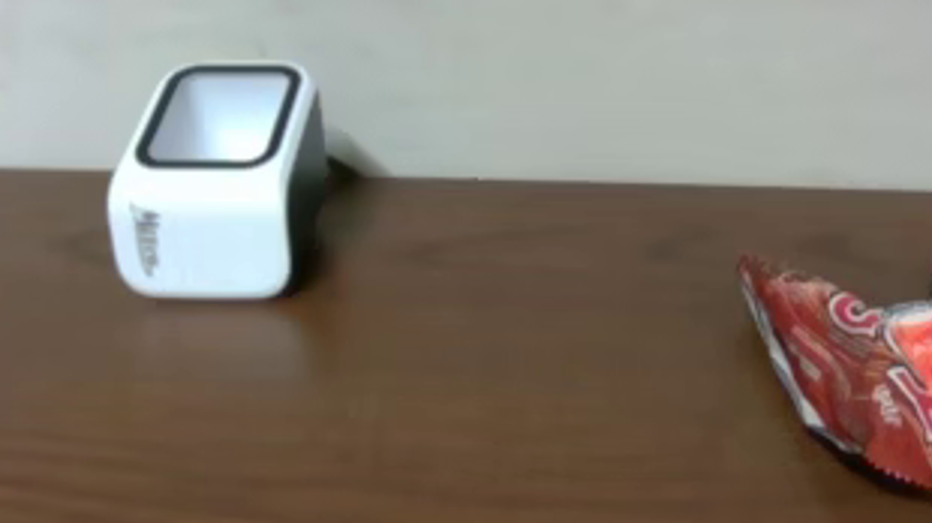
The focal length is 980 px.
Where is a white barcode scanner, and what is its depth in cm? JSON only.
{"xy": [217, 184], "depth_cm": 45.4}
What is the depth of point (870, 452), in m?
0.353
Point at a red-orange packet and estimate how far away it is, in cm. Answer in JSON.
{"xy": [867, 407], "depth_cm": 36.2}
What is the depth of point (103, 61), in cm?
58.6
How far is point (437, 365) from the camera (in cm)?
44.2
